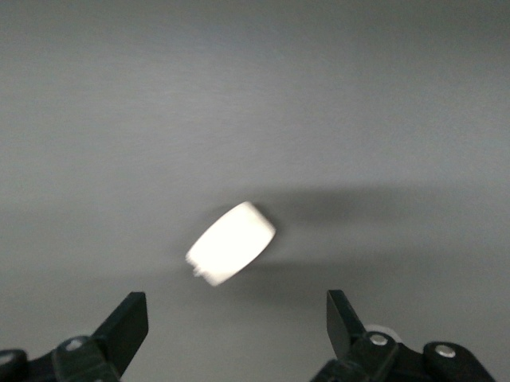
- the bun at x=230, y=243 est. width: 4.1 cm.
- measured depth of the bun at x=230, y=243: 23.1 cm.
